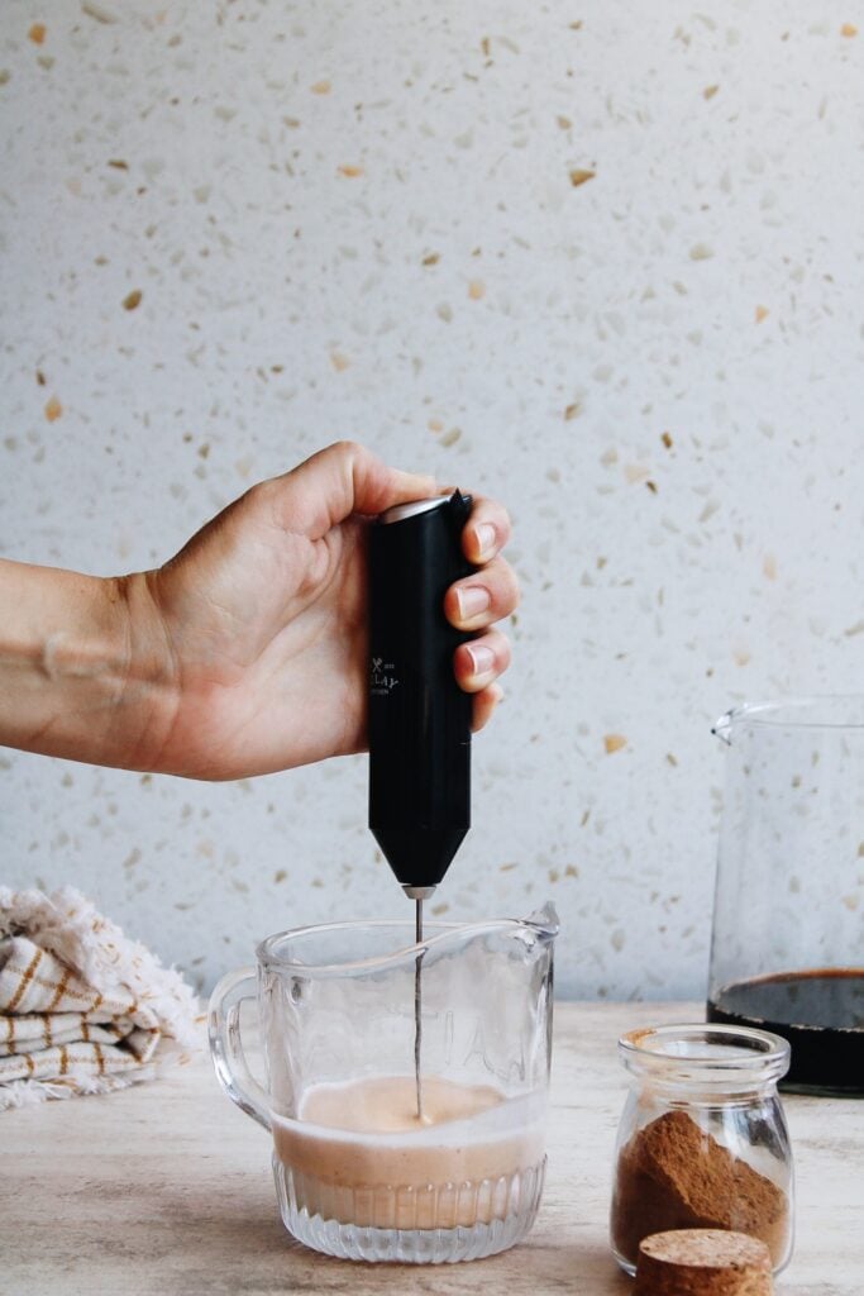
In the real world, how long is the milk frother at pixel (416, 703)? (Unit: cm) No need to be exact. about 20cm
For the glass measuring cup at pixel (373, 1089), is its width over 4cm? yes
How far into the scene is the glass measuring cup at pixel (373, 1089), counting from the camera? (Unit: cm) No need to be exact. about 68cm
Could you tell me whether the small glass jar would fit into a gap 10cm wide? yes
